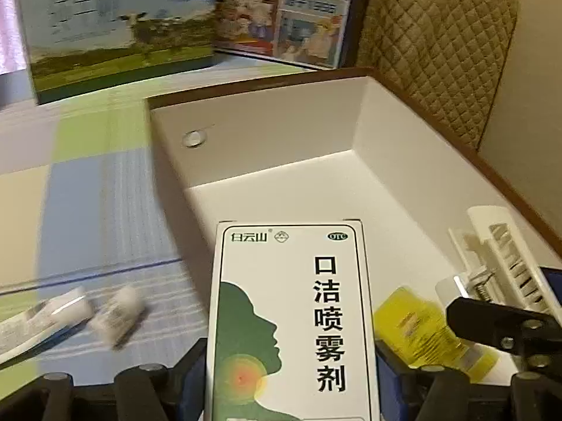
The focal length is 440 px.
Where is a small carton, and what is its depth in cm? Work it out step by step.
Position in the image: (293, 397)
Edge pixels: (207, 347), (373, 347)
Size in pixels = 373 − 207 = 166 px
True size ≈ 5.0 cm
Depth = focal length × true size ÷ size in pixels = 440 × 5.0 ÷ 166 = 13.3 cm
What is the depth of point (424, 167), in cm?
41.5
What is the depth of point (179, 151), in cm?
40.7
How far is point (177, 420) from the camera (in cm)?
9.9
